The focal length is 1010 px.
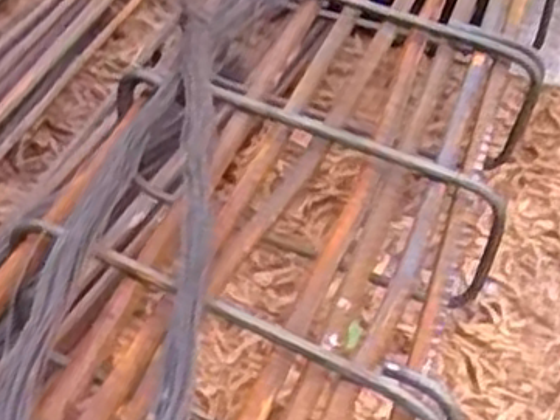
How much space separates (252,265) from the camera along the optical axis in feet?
2.77

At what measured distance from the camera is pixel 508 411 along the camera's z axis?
0.72 metres

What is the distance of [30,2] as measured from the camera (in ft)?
3.64

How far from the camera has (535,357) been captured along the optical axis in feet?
2.48

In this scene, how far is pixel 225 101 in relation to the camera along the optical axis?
62.0cm

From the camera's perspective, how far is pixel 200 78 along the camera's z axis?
0.59m

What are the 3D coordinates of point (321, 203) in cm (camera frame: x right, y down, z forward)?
(3.7, -0.6, 89.0)

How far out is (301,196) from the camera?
0.91 meters

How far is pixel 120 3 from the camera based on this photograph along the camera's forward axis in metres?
1.09

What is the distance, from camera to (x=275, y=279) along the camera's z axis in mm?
832
